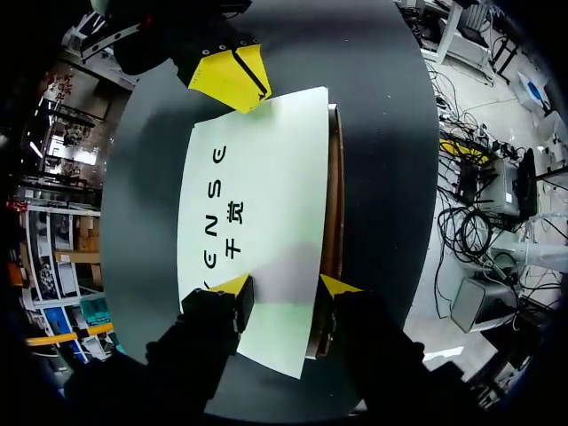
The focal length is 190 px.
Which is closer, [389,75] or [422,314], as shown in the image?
[389,75]

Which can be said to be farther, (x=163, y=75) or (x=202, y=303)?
(x=163, y=75)

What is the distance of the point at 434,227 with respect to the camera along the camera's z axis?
2.121ft

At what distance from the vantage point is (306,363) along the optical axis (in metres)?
0.149

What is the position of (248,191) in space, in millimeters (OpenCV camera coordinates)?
(-22, -10, 110)

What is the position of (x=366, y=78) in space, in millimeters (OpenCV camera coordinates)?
(85, -138, 150)

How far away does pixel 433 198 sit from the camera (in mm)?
129

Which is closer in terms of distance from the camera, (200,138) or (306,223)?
(306,223)

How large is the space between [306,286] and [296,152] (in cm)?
7.2

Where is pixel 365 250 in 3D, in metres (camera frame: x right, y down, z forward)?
(0.067, 0.035, 0.146)

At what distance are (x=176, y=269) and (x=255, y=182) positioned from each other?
0.188 meters

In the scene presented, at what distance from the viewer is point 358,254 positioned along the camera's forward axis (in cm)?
14.7

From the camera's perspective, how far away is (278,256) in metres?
0.098

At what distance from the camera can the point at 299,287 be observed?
0.299 feet

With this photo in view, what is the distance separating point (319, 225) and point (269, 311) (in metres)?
0.057

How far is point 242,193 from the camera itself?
0.112m

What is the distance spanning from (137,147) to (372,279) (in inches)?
16.91

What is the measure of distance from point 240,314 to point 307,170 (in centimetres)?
8.2

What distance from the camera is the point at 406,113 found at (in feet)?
0.452

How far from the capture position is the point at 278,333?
3.68 inches

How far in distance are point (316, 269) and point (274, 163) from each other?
0.202ft

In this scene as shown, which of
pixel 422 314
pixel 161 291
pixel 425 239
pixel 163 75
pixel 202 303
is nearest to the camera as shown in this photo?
pixel 202 303

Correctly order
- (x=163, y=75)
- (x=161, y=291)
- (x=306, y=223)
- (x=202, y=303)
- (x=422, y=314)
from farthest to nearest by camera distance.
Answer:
(x=422, y=314) > (x=163, y=75) > (x=161, y=291) > (x=306, y=223) > (x=202, y=303)
